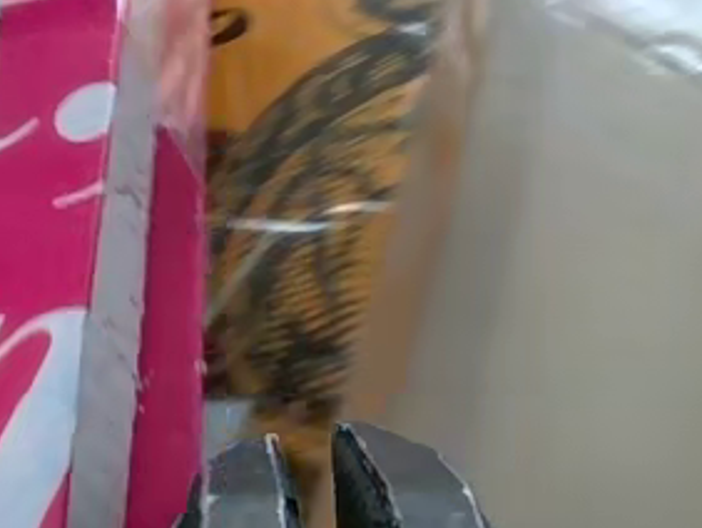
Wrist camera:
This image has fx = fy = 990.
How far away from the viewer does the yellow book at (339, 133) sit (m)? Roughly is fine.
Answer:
0.13 m.
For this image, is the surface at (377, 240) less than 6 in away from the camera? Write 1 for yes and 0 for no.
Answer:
1
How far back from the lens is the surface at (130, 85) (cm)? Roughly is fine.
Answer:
11 cm.
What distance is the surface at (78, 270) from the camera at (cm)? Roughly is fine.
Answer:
10 cm.
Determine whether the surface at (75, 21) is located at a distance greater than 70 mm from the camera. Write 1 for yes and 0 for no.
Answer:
1
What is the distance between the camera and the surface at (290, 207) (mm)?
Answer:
125 mm.
